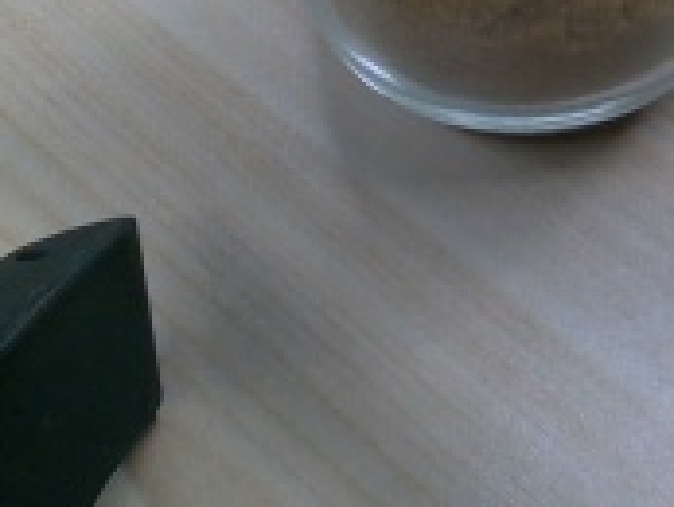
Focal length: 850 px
How far away does the spot at <75, 154> sit from the point where this was shot in centimetres? Digits only.
15.3
Need depth of the spot at <204, 271> from the camera. Give it in centimetres. Digits only.
14.1
In three-dimensional space, how far apart are the spot at <617, 446> and the spot at <138, 399> in centimetres? Digits only.
6.5
Please tell me the depth of the spot at <617, 446> as seen from the camera. Give it in centimetres. Digits only.
11.8
I'd like the distance from the camera to the spot at <582, 208>. Give it in centimetres. Digits only.
13.3
which is nearer, the spot at <138, 399> or the spot at <411, 411>
spot at <138, 399>
Let me know the depth of the spot at <399, 87>. Give it in centimetres. Digits only.
13.5
